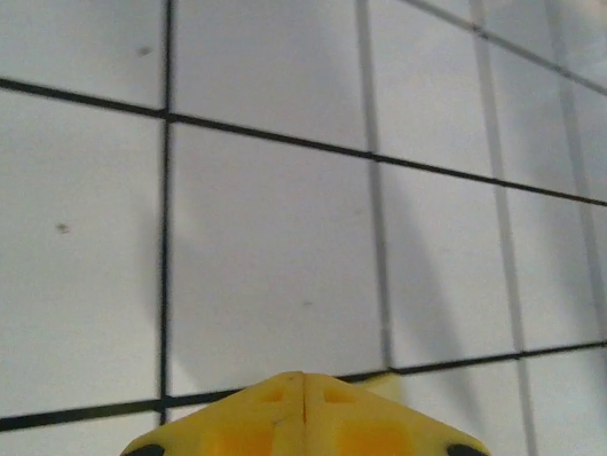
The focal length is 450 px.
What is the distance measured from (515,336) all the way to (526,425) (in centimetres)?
4.7

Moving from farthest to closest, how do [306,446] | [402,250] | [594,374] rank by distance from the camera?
[594,374]
[402,250]
[306,446]

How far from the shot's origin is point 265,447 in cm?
7.4

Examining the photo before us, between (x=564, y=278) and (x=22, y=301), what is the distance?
30.1 cm

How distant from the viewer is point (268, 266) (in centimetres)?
17.7

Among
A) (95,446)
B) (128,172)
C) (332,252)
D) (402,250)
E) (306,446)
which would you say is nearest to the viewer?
(306,446)

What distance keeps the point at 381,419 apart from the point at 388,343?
0.444 feet

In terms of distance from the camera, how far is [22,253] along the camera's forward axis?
0.132 m

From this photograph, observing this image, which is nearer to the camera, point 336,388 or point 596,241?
point 336,388

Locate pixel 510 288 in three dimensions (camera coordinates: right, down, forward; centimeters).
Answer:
(11.8, 3.4, 26.0)

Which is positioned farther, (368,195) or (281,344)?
(368,195)

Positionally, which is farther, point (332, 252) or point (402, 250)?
point (402, 250)

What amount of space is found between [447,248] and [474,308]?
3.6 cm

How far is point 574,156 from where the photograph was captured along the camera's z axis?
33.3 centimetres

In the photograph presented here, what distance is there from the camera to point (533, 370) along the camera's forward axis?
0.846 feet

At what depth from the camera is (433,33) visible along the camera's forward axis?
26.5cm

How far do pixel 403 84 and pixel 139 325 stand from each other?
180 millimetres

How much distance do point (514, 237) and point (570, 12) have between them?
0.232 meters

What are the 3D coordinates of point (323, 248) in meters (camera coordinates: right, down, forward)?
(0.008, 0.008, 0.193)

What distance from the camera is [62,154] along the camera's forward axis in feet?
0.468

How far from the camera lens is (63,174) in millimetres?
142

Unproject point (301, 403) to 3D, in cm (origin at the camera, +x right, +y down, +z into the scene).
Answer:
(0.0, 3.0, 7.6)

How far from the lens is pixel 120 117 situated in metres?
0.155
